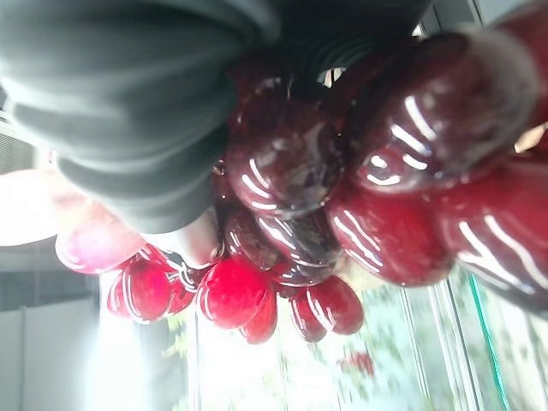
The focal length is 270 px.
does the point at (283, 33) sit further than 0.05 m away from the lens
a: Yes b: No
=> a
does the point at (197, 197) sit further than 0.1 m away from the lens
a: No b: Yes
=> a
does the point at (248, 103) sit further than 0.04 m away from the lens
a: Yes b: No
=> a
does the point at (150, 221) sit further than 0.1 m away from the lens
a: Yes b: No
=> b
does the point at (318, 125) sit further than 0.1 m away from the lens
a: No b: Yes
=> a
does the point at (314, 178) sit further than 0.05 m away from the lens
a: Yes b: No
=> a
